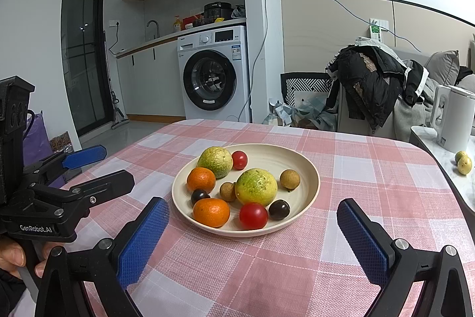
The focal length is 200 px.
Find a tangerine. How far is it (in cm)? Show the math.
Position in the image: (211, 212)
Opposite edges: (193, 208), (229, 215)
Apparent size = √((229 - 193)² + (215 - 208)²) = 37 px
Real size ≈ 4.1 cm
Depth = focal length × real size / apparent size = 200 × 4.1 / 37 = 22.2 cm
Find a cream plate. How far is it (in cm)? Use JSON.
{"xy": [274, 159], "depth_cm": 35.0}
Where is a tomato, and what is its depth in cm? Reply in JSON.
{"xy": [253, 215], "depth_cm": 20.8}
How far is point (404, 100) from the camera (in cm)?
91.7
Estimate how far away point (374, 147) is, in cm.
37.7
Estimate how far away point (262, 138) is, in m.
0.46
